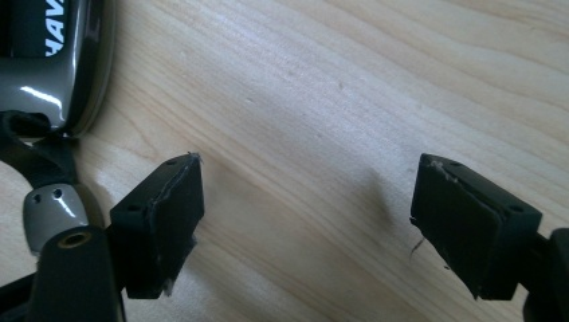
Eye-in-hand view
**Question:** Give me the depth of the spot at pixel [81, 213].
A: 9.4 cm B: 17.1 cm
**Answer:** A

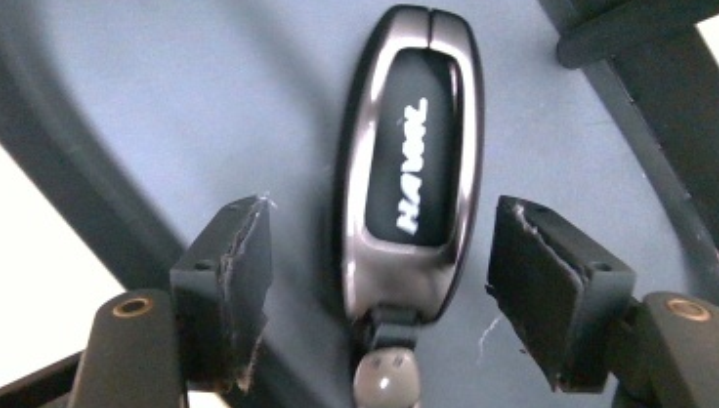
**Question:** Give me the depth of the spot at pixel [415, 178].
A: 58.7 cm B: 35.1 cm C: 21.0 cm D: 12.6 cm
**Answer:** D

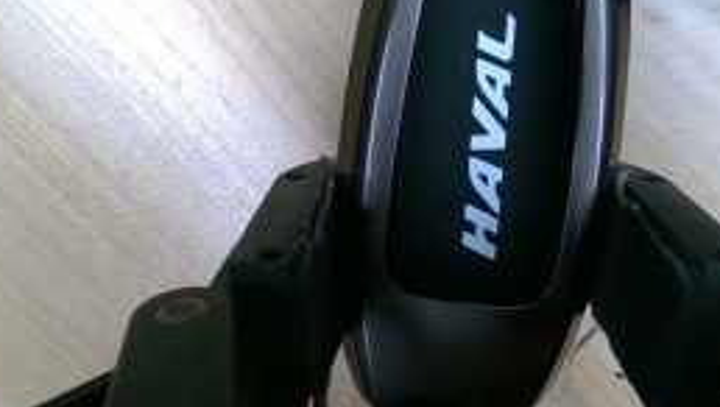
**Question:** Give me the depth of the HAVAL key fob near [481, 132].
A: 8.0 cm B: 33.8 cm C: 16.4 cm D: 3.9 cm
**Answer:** A

